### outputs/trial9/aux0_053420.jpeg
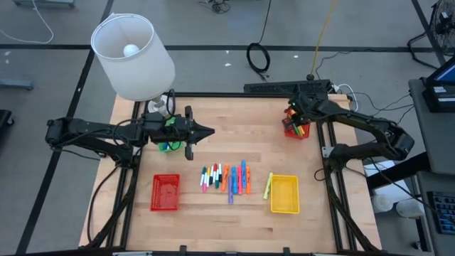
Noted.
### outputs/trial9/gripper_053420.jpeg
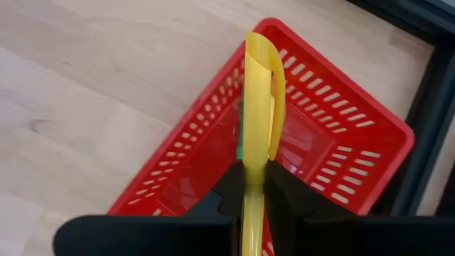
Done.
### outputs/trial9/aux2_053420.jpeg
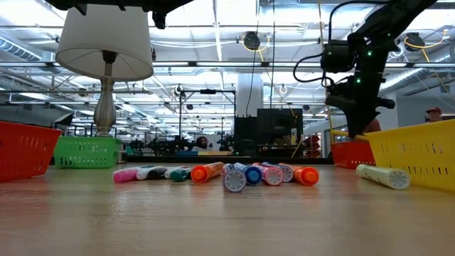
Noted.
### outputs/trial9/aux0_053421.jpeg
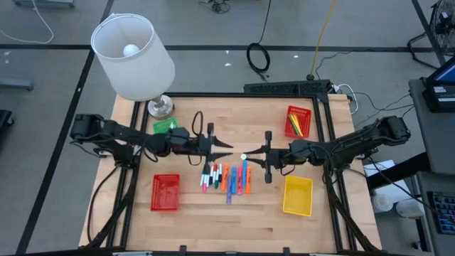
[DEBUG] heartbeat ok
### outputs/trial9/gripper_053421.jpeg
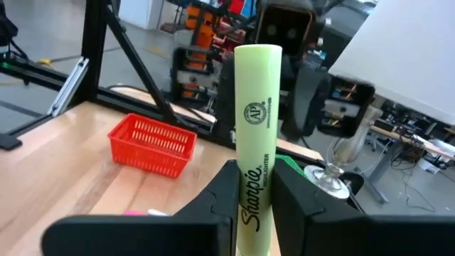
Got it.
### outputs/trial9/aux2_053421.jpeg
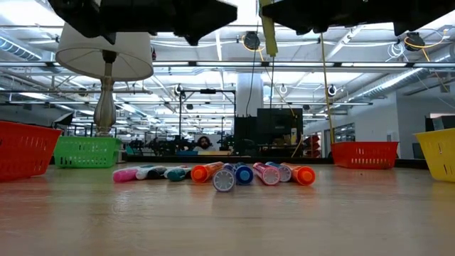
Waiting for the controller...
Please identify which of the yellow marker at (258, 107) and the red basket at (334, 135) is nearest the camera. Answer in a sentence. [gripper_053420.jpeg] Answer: Of the yellow marker at (258, 107) and the red basket at (334, 135), nearest the camera position is the yellow marker.
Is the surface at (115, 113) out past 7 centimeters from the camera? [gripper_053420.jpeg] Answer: Yes.
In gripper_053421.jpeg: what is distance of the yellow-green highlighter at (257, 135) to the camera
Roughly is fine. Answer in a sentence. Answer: Relative to the camera, the yellow-green highlighter at (257, 135) sits at a depth of 9 centimeters.
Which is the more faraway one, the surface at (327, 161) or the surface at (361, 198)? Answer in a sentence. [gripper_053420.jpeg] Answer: Looking at the surface at (327, 161) and the surface at (361, 198), the one further back is the surface at (327, 161).
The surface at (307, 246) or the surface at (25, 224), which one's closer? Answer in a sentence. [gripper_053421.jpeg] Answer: The nearer to the camera, of the surface at (25, 224) and the surface at (307, 246), is the surface at (307, 246).
